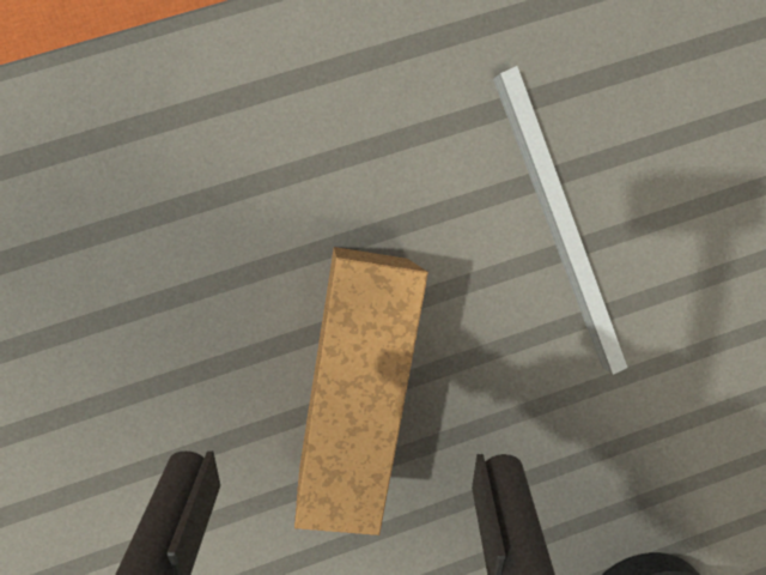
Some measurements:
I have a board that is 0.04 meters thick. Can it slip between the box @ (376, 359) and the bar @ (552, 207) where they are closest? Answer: yes
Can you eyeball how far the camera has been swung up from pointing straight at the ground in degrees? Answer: 12
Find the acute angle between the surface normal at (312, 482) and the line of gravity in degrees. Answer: 0
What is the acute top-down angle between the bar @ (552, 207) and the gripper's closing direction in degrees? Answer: 65
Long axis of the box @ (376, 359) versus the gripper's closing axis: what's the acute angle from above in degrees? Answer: 81
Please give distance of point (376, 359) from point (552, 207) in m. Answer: 0.13
